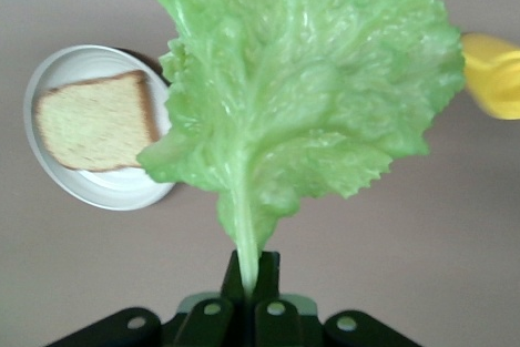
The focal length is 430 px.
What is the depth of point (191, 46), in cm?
15.0
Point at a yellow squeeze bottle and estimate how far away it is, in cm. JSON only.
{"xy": [512, 81], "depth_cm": 27.6}
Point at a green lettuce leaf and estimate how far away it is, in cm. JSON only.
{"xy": [313, 63], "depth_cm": 14.7}
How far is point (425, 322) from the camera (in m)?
0.511
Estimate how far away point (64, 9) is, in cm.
48.4
